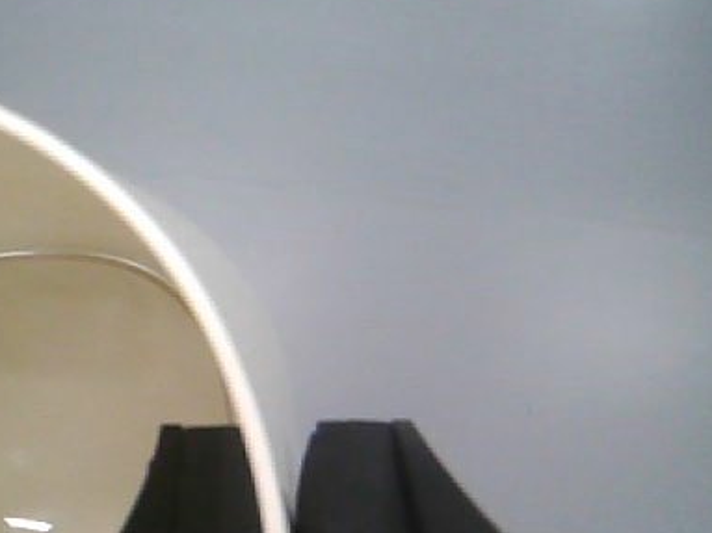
Q: distance between point column 259, row 149 and point column 52, row 322?
A. 0.42 metres
B. 1.32 metres
C. 0.75 metres
D. 0.24 metres
B. 1.32 metres

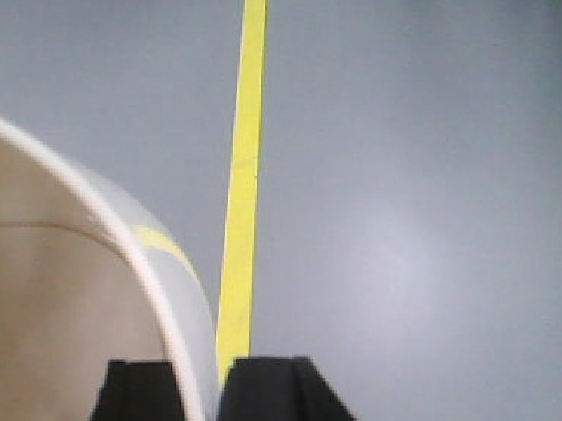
Q: distance between point column 175, row 187 and point column 522, row 199?
A. 0.40 metres
B. 0.67 metres
C. 1.12 metres
D. 1.89 metres
B. 0.67 metres

